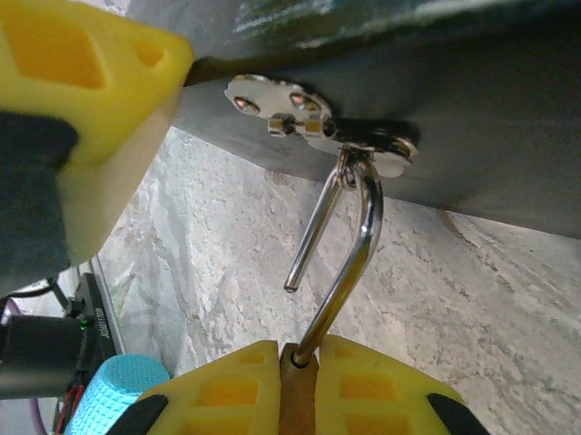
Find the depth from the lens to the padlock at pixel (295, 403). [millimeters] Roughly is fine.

71

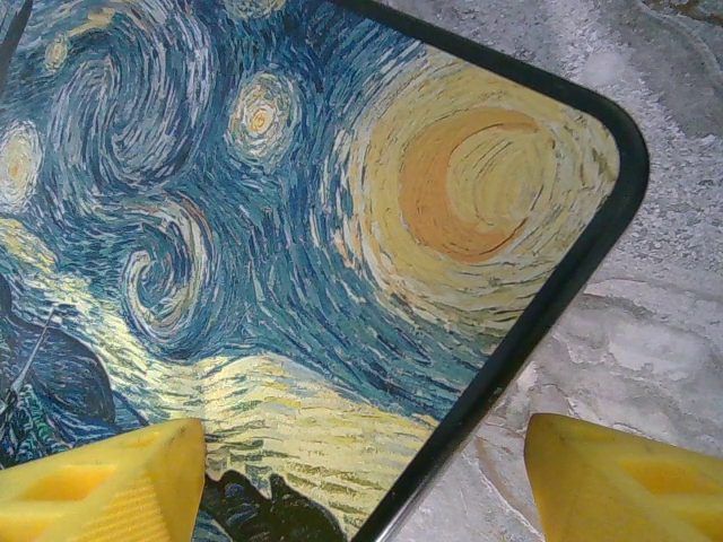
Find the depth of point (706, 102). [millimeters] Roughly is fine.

130

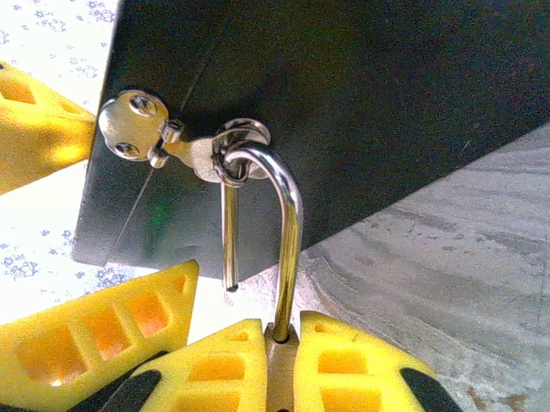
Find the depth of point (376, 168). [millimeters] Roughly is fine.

91

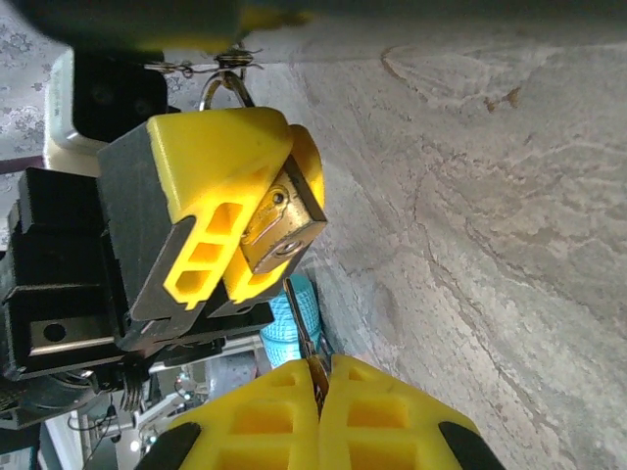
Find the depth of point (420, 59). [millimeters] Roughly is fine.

126

